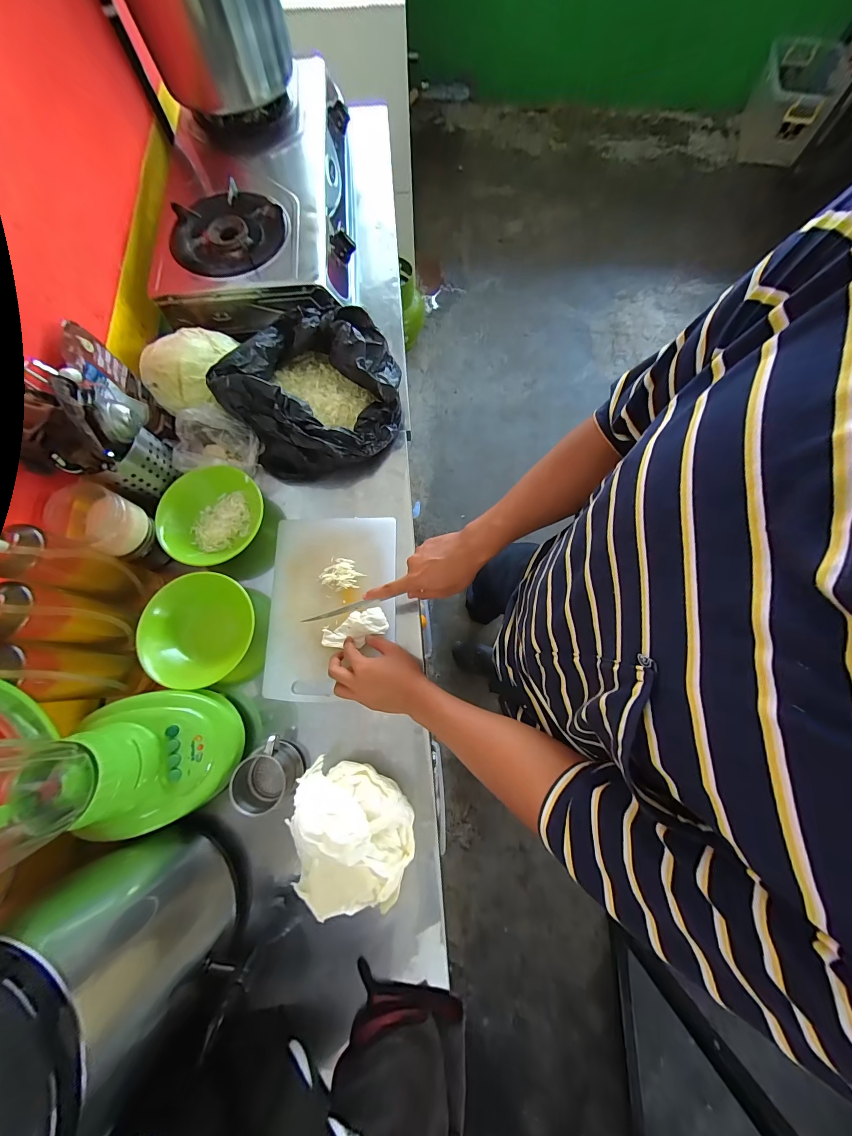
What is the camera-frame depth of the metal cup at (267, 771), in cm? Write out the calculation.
Edge pixels: (297, 745), (234, 808)
Physical size parallel to the image plane ≈ 13.0 cm
Size in the image = √((297 - 234)² + (808 - 745)²) = 89 px
Focal length ≈ 360 px
Distance from the camera = focal length × physical size / size in the image = 360 × 13.0 / 89 = 52.6 cm
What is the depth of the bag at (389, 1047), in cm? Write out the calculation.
Edge pixels: (361, 957), (361, 1135)
Physical size parallel to the image plane ≈ 21.5 cm
Size in the image = 1135 - 957 = 178 px
Distance from the camera = focal length × physical size / size in the image = 360 × 21.5 / 178 = 43.5 cm
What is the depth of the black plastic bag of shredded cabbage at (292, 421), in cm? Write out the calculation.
Edge pixels: (272, 322), (373, 463)
Physical size parallel to the image plane ≈ 31.2 cm
Size in the image = √((373 - 272)² + (463 - 322)²) = 173 px
Distance from the camera = focal length × physical size / size in the image = 360 × 31.2 / 173 = 64.9 cm
